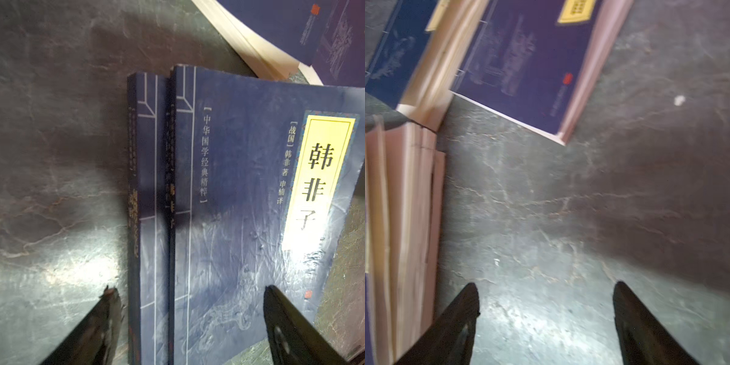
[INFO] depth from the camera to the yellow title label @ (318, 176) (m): 0.13
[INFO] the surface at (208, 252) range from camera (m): 0.11
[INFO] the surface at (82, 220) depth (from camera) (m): 0.12
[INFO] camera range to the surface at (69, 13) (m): 0.10
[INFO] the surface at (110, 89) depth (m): 0.12
